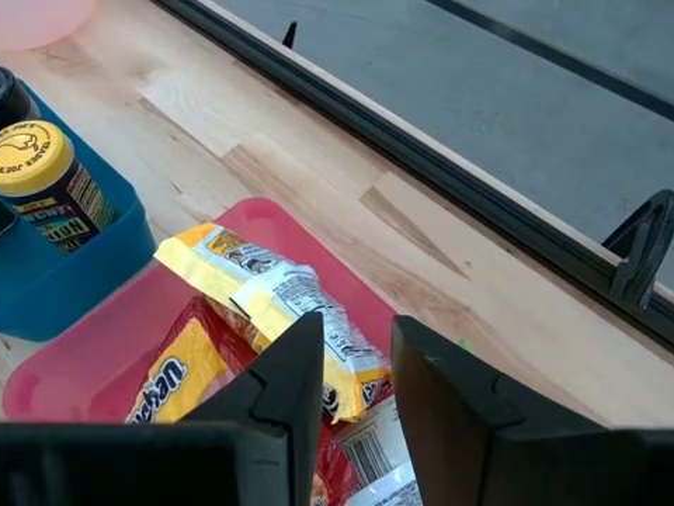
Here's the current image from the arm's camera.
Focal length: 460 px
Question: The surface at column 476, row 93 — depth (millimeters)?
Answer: approximately 1660mm

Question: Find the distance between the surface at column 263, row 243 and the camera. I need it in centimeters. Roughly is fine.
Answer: approximately 30cm

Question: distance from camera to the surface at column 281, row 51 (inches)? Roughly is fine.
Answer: approximately 17in

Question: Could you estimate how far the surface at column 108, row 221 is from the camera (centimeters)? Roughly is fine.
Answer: approximately 31cm

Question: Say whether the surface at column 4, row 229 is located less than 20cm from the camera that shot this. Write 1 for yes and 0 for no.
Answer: 0

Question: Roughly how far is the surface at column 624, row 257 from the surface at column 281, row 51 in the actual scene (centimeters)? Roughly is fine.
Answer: approximately 34cm

